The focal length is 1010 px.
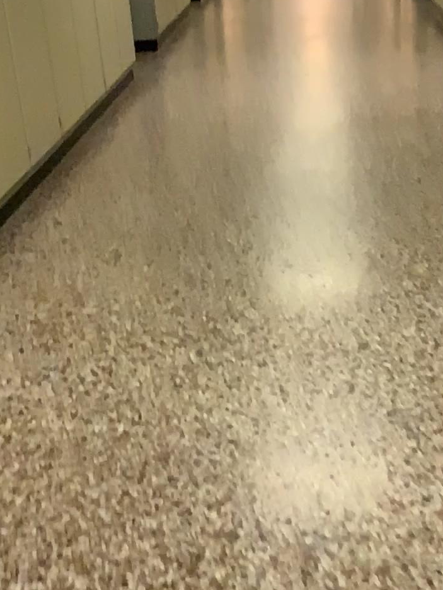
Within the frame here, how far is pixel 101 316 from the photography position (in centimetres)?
348

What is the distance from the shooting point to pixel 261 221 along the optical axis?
4.30 metres

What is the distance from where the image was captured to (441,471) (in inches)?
95.8

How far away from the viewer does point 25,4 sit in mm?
4946

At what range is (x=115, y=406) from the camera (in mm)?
2884

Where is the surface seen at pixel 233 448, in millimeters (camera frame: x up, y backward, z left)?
(-402, -2622, -31)

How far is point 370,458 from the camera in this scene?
2.52 m

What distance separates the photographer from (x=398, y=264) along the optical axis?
3.74 meters

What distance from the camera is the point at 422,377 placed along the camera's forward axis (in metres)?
2.89

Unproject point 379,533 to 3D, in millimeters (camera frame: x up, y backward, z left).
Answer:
(-537, -2229, -356)

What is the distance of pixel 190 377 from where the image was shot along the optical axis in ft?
9.87
